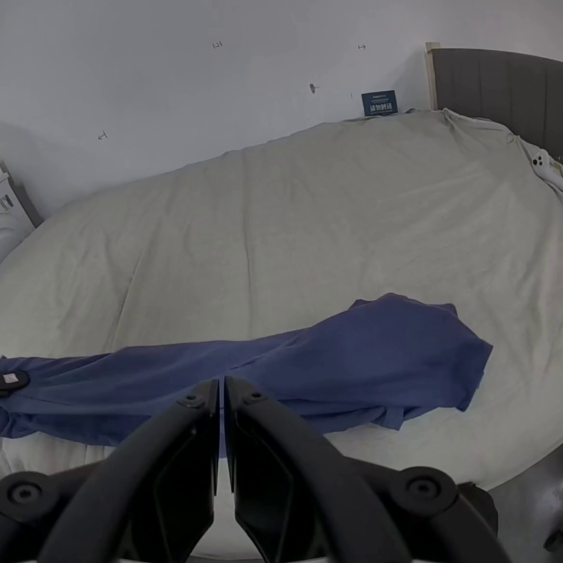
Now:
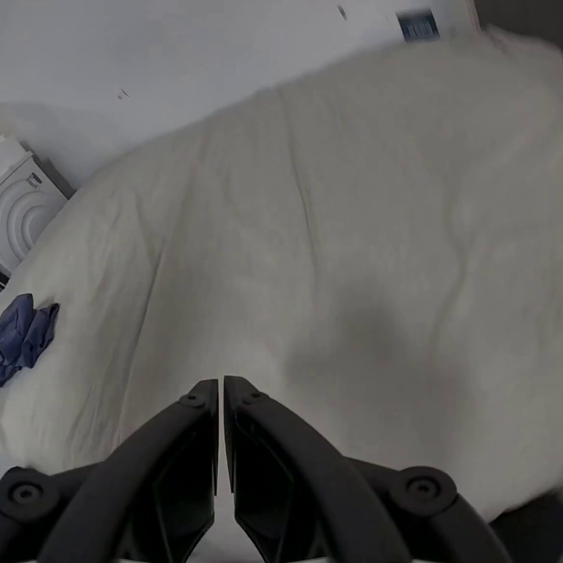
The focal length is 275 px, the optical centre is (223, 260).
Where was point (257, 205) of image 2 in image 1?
[210, 257]
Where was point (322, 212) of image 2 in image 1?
[262, 268]
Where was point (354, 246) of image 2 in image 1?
[283, 296]
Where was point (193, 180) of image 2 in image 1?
[158, 229]
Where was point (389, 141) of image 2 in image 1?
[326, 211]
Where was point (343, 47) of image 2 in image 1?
[307, 116]
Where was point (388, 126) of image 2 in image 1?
[329, 197]
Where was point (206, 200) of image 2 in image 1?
[168, 249]
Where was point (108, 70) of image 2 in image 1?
[93, 109]
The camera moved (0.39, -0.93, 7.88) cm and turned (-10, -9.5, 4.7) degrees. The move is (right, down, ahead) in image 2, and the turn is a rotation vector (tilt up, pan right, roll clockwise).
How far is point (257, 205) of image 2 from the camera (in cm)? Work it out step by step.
In image 1: (210, 257)
Lens distortion: small
With the camera's turn undone = (210, 257) rotated by (10, 9.5, -4.7) degrees = (254, 207)
Disparity in x = 254 − 257 = -3 px, too small to triangulate
Depth ≈ 39.2 cm
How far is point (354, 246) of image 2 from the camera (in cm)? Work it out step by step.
In image 1: (283, 296)
Lens distortion: too large to triangulate
Depth ≈ 26.8 cm
